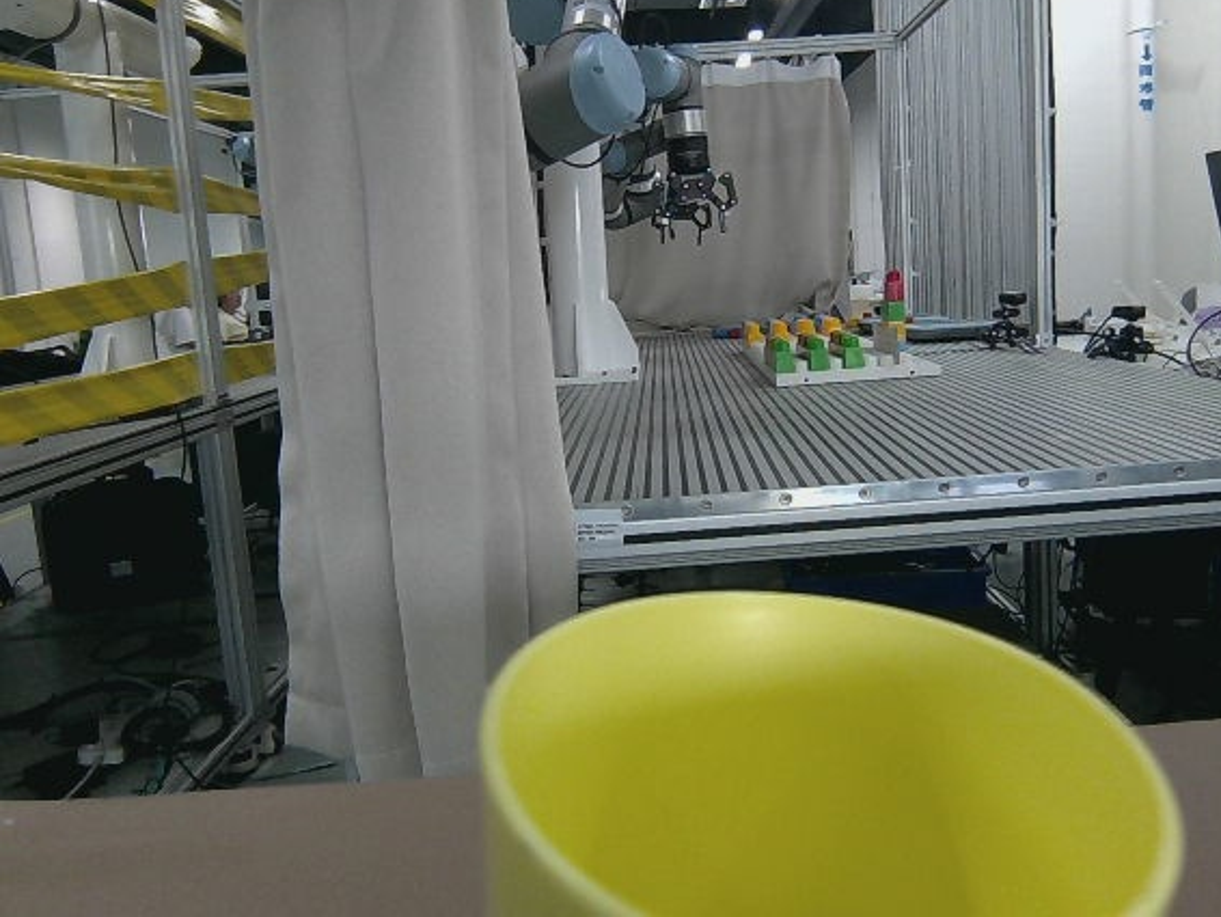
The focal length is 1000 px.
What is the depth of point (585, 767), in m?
0.144
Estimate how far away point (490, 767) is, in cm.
11.4
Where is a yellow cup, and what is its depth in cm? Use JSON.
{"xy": [702, 754], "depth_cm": 16.0}
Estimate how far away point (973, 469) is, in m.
1.034
